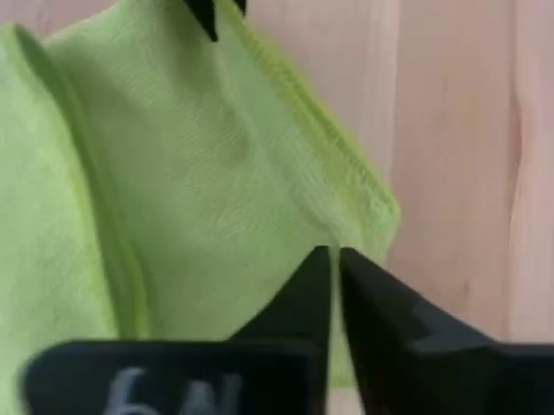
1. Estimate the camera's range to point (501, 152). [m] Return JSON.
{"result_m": 0.145}
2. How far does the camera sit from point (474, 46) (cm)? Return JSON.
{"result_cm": 15.0}
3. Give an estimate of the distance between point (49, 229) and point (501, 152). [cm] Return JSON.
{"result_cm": 17.1}
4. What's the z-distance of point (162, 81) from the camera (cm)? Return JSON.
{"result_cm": 14.2}
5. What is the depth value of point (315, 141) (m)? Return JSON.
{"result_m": 0.129}
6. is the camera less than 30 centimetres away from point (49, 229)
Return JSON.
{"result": true}
